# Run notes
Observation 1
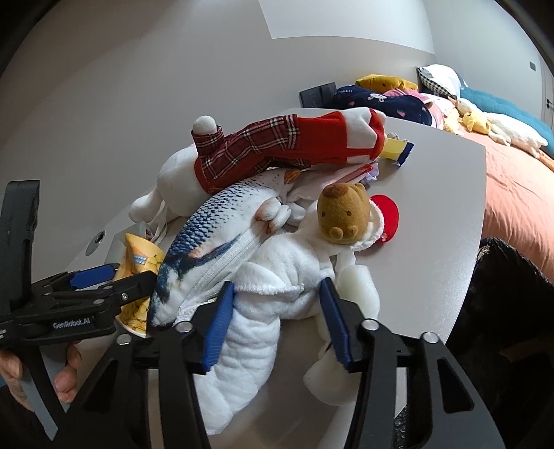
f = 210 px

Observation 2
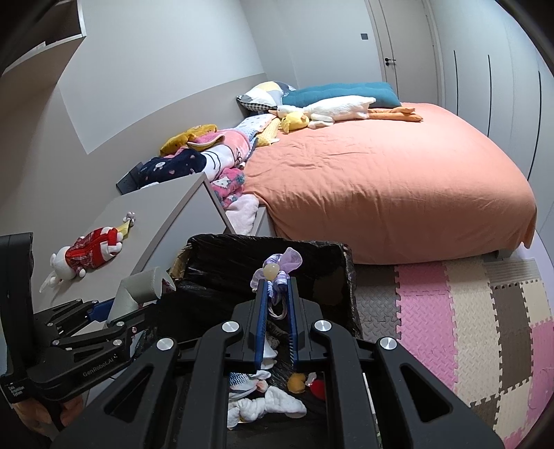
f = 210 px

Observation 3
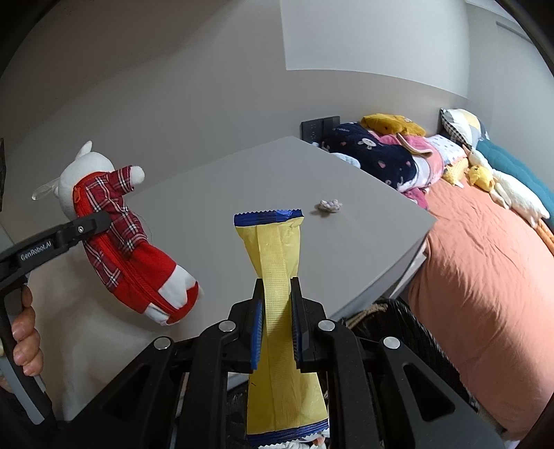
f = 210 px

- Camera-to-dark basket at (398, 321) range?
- 27.4 cm.
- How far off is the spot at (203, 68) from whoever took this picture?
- 37.2 cm.
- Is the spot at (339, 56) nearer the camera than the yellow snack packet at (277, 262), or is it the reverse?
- The yellow snack packet at (277, 262).
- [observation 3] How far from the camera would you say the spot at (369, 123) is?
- 69.7 cm.
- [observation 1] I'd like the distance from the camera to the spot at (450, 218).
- 15.2 cm.
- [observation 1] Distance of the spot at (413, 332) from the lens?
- 10.5 cm.
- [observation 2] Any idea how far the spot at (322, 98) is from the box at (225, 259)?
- 166.8 cm.
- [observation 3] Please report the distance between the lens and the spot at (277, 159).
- 51.5 cm.
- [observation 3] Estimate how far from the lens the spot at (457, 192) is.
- 81.9 cm.
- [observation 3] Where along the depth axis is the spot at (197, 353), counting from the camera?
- 6.1 cm.
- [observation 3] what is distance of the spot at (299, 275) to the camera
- 27.7 cm.
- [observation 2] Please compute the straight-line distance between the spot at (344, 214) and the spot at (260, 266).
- 53.2 cm.
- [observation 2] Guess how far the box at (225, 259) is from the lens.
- 40.3 cm.
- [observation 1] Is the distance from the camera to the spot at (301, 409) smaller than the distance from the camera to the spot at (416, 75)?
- Yes.
